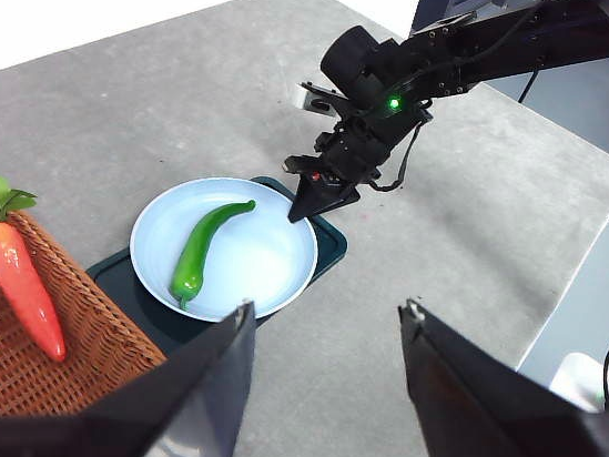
the plate at pixel (267, 271) z-depth = 581 millimetres
the basket at pixel (57, 371) z-depth = 469 millimetres
point (43, 153) z-depth = 654 millimetres
point (588, 172) z-depth = 816 millimetres
